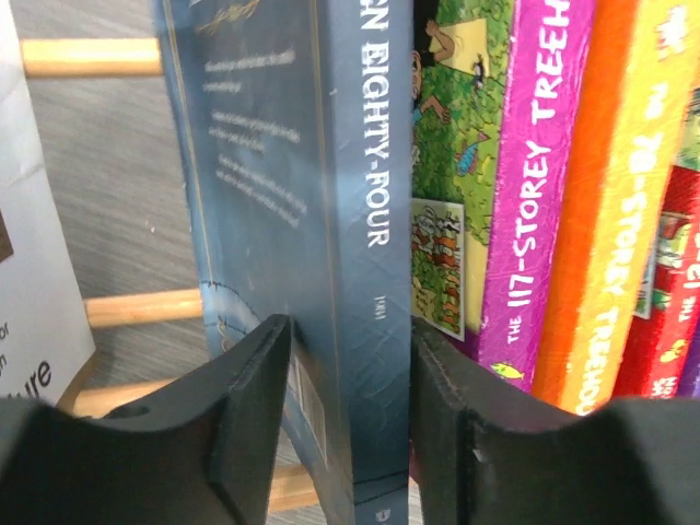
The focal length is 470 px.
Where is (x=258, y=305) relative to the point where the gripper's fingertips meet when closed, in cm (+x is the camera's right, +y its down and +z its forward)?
(-3.0, -0.5, 1.5)

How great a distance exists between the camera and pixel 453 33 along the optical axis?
114 mm

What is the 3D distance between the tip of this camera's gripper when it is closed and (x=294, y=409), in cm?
3.2

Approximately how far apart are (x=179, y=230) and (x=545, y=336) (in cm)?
23.9

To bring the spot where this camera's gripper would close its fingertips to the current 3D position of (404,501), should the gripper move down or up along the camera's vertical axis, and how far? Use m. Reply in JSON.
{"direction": "down", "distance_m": 0.041}

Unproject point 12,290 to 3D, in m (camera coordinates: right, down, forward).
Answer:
(-0.125, 0.010, 0.175)

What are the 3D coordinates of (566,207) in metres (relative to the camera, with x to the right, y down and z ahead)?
(0.056, -0.014, 0.121)

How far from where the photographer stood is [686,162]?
12.4 centimetres

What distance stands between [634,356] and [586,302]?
0.124ft

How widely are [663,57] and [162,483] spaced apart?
13.0 cm

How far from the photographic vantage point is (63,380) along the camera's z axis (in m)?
0.207

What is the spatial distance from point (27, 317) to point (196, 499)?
0.512 feet

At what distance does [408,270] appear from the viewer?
0.102 m

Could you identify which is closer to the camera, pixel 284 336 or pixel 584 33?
pixel 584 33

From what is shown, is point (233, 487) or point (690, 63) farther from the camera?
point (690, 63)

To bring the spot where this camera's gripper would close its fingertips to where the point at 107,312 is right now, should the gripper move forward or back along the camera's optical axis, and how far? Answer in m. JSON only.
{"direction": "forward", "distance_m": 0.089}

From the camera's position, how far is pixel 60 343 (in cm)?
20.7

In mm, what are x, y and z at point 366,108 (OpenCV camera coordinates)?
(3, -28, 88)

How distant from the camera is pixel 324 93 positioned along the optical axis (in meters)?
0.088

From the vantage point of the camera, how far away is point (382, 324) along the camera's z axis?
10.4cm

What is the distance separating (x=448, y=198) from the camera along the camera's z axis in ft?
0.412

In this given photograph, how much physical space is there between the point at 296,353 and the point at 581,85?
100mm

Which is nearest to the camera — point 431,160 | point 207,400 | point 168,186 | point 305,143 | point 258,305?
point 207,400

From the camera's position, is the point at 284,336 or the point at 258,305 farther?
the point at 258,305

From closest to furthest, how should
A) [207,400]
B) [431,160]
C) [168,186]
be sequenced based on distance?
[207,400]
[431,160]
[168,186]

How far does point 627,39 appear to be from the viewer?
0.340ft

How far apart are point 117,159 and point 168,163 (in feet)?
0.110
